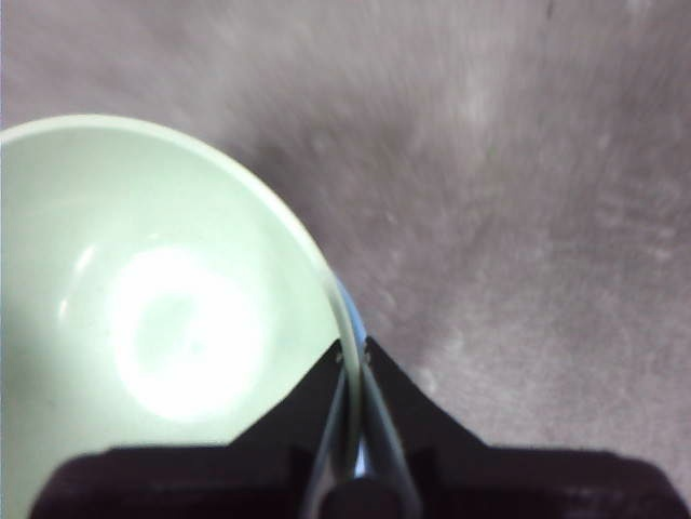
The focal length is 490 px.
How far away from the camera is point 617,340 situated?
201 mm

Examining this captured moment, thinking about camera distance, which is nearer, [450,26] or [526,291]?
[526,291]

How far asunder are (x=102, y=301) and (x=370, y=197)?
0.12 metres

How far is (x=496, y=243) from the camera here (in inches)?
8.41

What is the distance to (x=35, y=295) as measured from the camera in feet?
0.53

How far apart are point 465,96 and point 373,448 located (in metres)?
0.17

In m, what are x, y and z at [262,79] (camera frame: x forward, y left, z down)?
(0.242, 0.045, -0.088)

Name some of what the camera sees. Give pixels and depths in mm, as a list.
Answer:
- green bowl (162, 315): 175 mm

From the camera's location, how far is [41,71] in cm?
26.1

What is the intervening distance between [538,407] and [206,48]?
0.23m

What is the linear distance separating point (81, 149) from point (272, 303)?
0.07 meters

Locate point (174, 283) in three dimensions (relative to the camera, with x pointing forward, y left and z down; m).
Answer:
(0.174, 0.064, 0.009)

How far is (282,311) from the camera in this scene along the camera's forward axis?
0.17 meters

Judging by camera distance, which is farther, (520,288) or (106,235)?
(520,288)

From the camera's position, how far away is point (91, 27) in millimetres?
261

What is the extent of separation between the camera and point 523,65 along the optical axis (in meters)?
0.22

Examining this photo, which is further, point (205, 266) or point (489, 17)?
point (489, 17)

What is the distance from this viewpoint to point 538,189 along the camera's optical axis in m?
0.21
